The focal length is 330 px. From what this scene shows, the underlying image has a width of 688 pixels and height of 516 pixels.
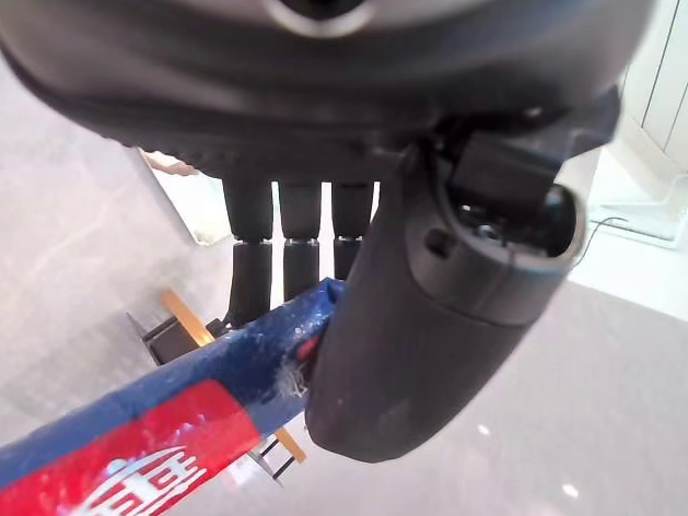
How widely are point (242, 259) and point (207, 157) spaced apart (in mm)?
79

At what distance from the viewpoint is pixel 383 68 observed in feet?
0.142

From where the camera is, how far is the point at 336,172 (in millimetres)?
79

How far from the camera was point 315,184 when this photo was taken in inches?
5.11

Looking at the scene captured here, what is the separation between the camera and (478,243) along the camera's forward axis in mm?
50

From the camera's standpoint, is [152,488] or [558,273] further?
[152,488]

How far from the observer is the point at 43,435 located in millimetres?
82

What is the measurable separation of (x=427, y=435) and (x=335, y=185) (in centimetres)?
9.3

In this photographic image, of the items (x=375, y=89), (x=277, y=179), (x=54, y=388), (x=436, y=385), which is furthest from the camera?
(x=54, y=388)

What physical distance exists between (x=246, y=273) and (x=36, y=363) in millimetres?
345

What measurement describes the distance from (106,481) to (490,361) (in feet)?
0.313

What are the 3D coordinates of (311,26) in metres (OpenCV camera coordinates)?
(-0.004, -0.028, 0.041)

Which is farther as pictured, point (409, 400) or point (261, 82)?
point (409, 400)

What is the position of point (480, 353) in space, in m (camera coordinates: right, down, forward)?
(0.026, 0.018, 0.061)

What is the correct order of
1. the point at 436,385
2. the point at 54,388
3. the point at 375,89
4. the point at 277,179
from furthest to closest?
1. the point at 54,388
2. the point at 277,179
3. the point at 436,385
4. the point at 375,89

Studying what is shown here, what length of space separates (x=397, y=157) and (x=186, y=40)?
3.6 centimetres

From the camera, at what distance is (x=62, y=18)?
4.2 cm

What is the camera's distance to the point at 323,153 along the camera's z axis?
0.212 feet

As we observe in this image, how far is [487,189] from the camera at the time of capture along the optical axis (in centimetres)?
5.2

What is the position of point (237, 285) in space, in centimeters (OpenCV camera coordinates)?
(-4.6, 1.2, 14.2)

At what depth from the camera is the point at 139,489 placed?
0.272ft

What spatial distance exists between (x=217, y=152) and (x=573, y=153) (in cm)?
6.1
